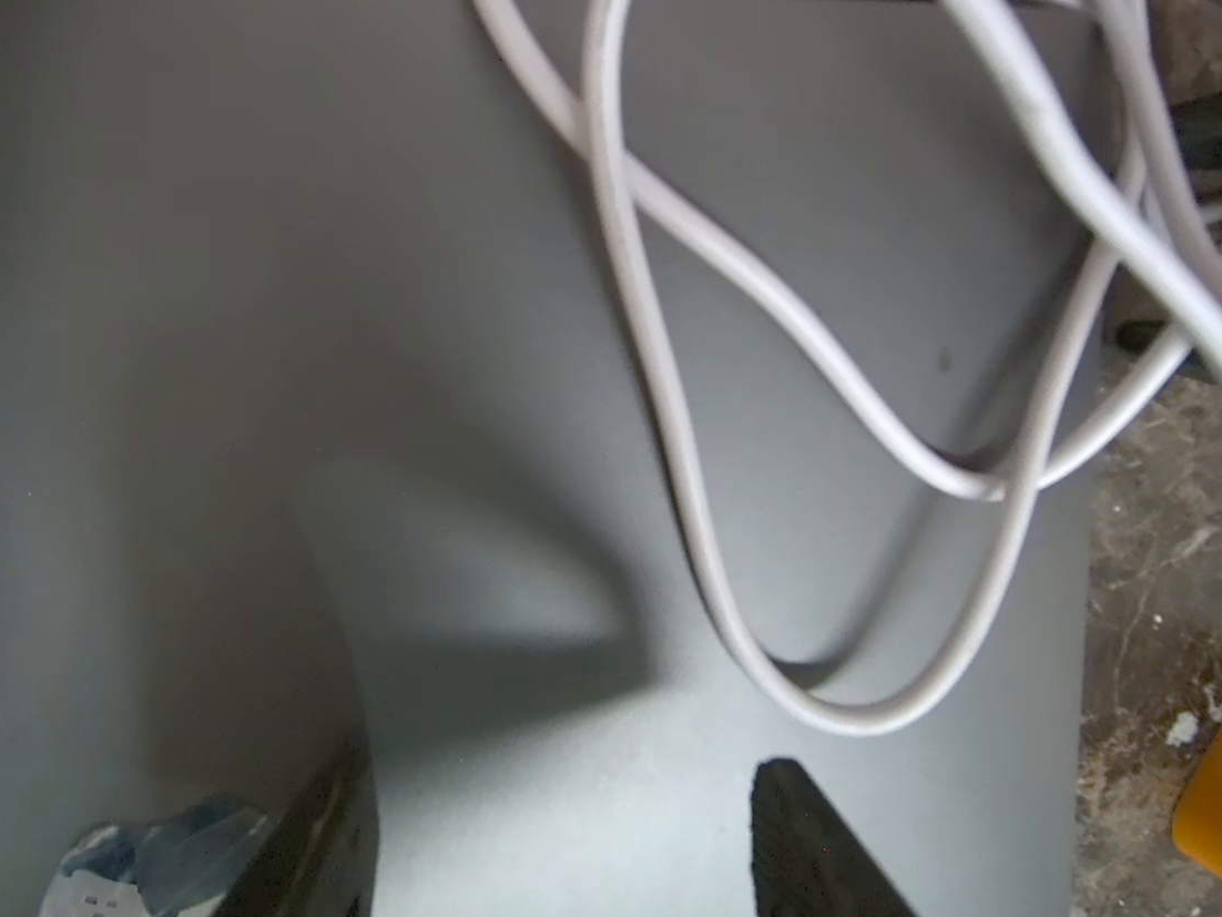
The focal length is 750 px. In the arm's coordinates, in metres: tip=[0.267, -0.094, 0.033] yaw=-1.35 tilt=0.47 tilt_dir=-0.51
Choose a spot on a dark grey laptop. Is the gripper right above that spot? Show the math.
Dark grey laptop: at (77, 292)
Spot straight below the gripper: (531, 752)
Offset right in the picture ≈ -0.052 m
Offset up in the picture ≈ 0.061 m
Picture right, in the arm's axes = (cos(yaw), sin(yaw)) = (cos(-1.35), sin(-1.35)) = (0.219, -0.976)
Picture up, in the arm's axes = (-sin(yaw), cos(yaw)) = (0.976, 0.219)
Move = offset right * picture right + offset up * picture up = -0.052 * (0.219, -0.976) + 0.061 * (0.976, 0.219) = (0.048, 0.064) m
Target = tip + move = (0.267, -0.094) + (0.048, 0.064) = (0.315, -0.030) m
Length of the move = sqrt(0.048^2 + 0.064^2) = 0.080 m
Lined up (within 0.02 m)? 0.080 >= 0.02, so no
